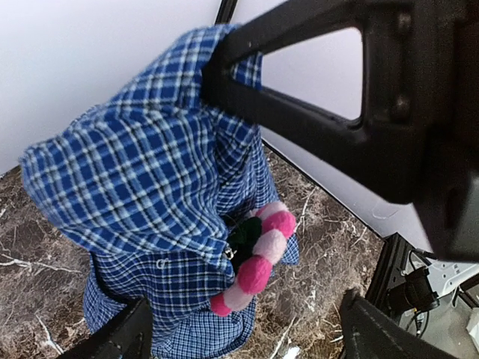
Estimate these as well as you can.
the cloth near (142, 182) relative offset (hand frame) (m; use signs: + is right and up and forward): [-0.028, +0.059, -0.003]
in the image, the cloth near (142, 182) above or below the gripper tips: above
